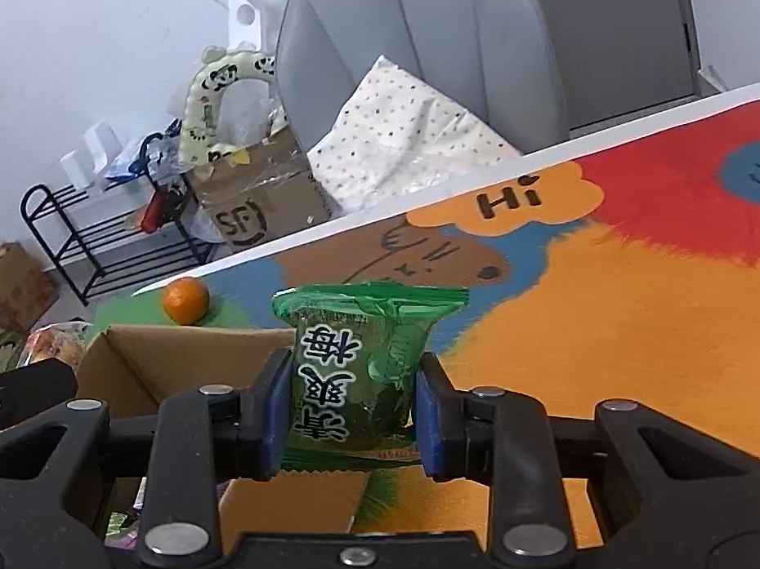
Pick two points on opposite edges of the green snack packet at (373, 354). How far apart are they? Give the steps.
Physical span ≈ 4.2 cm
Edge pixels: (370, 283), (379, 467)
Span in pixels = √((379 − 370)² + (467 − 283)²) = 184 px
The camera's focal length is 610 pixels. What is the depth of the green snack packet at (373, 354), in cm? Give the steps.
Depth = focal length × physical span ÷ span in pixels = 610 × 4.2 ÷ 184 = 13.9 cm
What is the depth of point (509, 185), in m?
0.515
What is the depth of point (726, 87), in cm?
166.3
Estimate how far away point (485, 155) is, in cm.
98.5
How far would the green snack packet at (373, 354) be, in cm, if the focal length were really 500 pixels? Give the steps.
Depth = focal length × physical span ÷ span in pixels = 500 × 4.2 ÷ 184 = 11.4 cm
